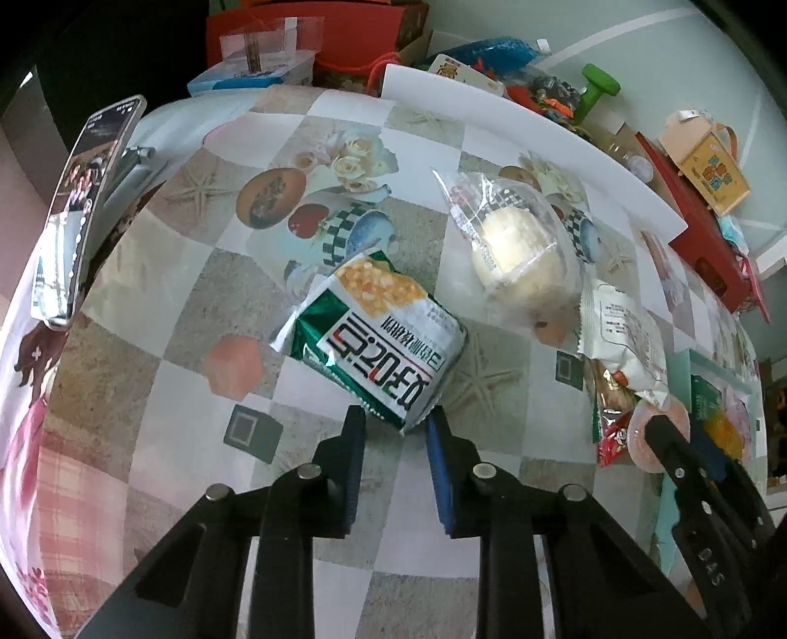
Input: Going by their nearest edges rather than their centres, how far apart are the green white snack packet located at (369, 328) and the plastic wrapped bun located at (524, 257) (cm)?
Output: about 2.7 cm
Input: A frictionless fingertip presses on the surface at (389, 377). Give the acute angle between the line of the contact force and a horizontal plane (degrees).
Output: about 86°
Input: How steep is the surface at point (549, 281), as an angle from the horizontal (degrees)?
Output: about 52°
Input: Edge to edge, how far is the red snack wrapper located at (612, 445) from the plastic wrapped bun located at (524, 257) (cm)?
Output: about 7.6 cm
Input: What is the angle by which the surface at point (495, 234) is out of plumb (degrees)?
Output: about 44°
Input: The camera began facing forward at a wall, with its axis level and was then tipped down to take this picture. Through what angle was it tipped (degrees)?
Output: about 65°
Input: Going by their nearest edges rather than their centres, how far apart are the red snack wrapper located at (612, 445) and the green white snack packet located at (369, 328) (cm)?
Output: about 10.5 cm
